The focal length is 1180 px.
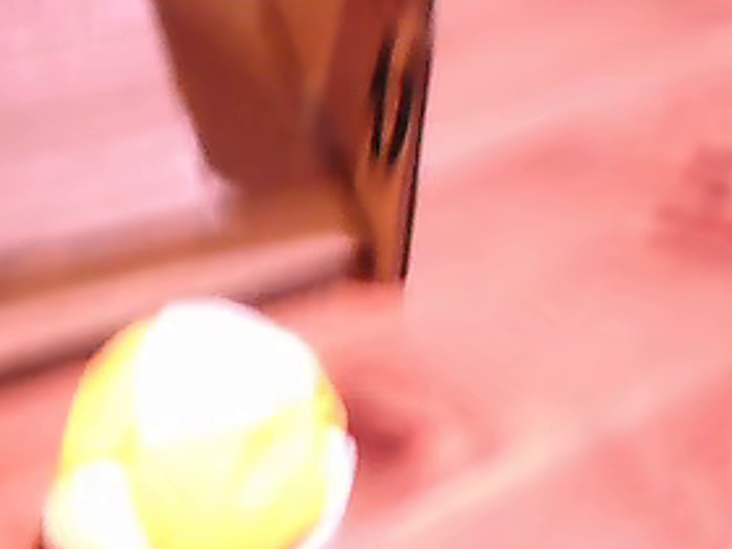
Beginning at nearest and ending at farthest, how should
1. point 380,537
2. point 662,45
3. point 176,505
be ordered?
point 176,505 < point 380,537 < point 662,45

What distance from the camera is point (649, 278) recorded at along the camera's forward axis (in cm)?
30.7

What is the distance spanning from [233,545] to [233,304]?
9.4 centimetres

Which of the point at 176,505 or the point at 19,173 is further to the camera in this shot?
the point at 19,173

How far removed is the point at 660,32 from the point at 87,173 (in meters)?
0.212

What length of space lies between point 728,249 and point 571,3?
0.129m

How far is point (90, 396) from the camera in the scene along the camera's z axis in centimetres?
20.7

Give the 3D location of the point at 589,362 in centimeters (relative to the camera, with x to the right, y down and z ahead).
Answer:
(5.4, 2.1, 28.3)

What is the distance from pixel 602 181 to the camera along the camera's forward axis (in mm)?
337

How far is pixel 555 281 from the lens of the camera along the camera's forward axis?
0.304 metres

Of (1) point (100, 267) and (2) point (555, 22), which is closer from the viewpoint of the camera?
(1) point (100, 267)

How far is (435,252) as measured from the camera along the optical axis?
0.309 meters

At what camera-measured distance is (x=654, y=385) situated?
0.278 metres

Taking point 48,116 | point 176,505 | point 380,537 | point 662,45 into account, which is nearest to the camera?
point 176,505

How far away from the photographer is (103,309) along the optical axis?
27.0 centimetres

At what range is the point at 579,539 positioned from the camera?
242 millimetres

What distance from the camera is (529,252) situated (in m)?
0.312

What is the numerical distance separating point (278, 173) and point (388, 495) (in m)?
0.087

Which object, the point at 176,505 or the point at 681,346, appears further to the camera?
the point at 681,346

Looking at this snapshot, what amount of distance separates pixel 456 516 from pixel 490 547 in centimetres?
1.0

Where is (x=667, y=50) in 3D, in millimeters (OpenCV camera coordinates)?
(100, -74, 392)

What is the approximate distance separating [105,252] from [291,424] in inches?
3.58

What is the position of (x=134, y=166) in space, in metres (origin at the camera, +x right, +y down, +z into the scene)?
(-0.054, -0.025, 0.283)
